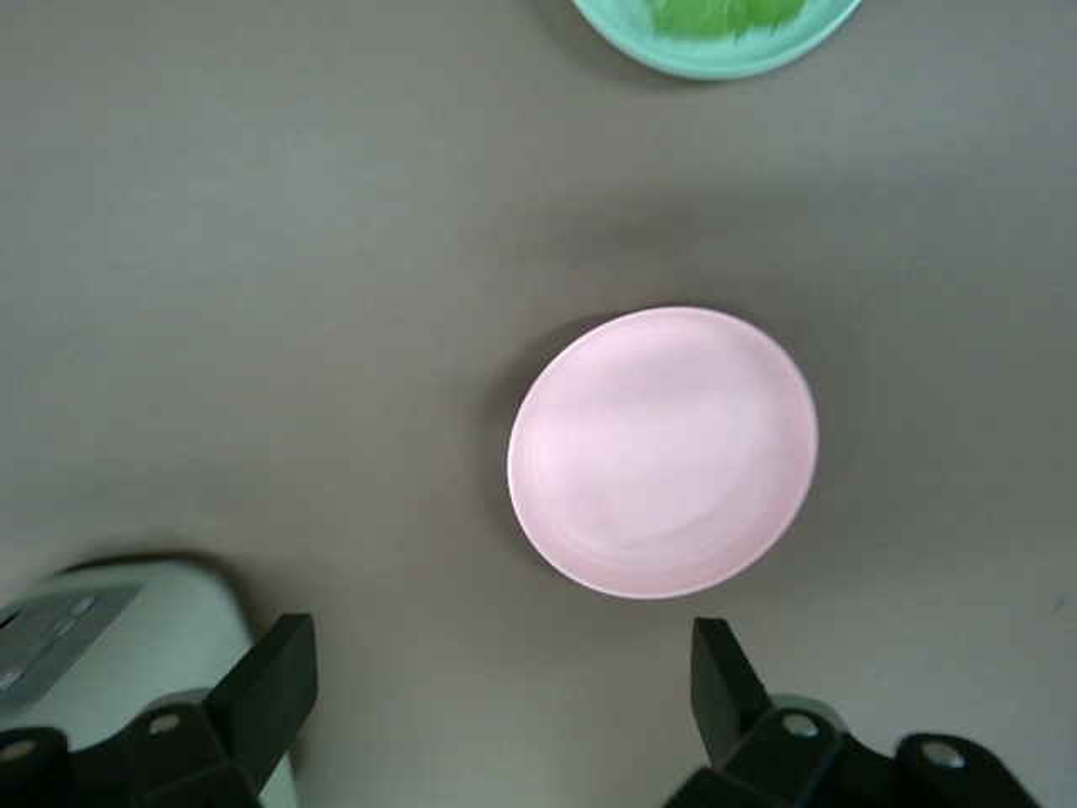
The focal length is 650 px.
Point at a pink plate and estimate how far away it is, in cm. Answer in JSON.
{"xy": [663, 445], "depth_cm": 43.7}
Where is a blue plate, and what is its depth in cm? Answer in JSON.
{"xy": [716, 58], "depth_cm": 35.5}
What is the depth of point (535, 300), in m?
0.401
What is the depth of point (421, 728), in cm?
49.7
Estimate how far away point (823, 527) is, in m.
0.469
